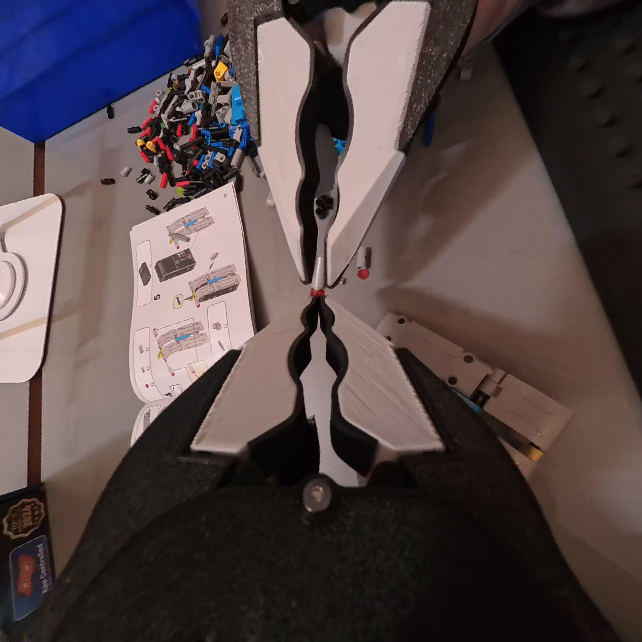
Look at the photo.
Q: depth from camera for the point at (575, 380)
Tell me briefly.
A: Around 6.5 inches.
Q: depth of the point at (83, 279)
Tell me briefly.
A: Depth: 11.7 inches.
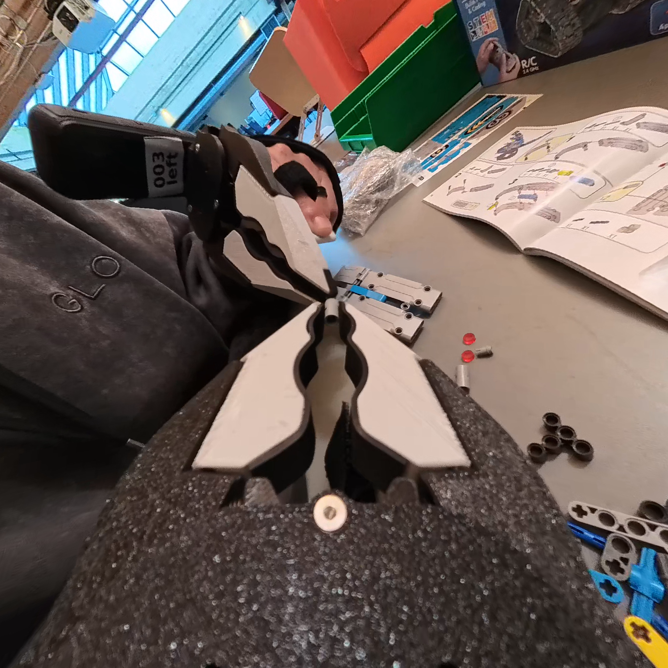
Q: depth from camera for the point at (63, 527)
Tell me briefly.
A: Around 7.2 inches.
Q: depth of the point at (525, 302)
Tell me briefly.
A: Depth: 7.7 inches.
